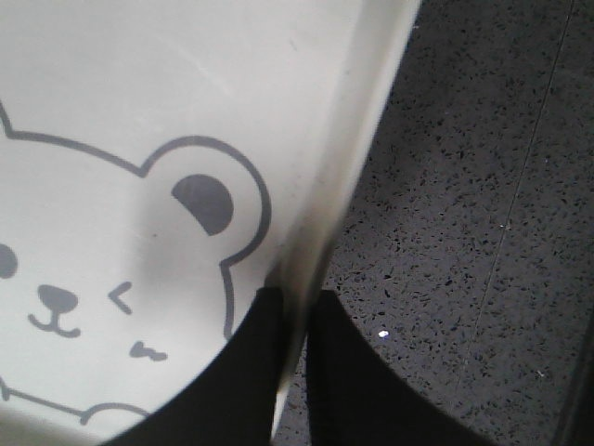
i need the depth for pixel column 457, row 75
Pixel column 457, row 75 has a depth from the camera of 234 millimeters.

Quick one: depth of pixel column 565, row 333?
In camera coordinates, pixel column 565, row 333 has a depth of 231 millimeters.

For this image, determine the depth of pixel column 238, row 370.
From where the picture was taken, pixel column 238, row 370 is about 79 millimeters away.

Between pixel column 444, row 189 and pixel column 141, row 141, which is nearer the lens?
Comparing how far pixel column 141, row 141 and pixel column 444, row 189 are from the camera, the nearer is pixel column 141, row 141.

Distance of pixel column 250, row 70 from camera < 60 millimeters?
No

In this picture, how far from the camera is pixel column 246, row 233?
Pixel column 246, row 233 has a depth from the camera of 122 millimeters.

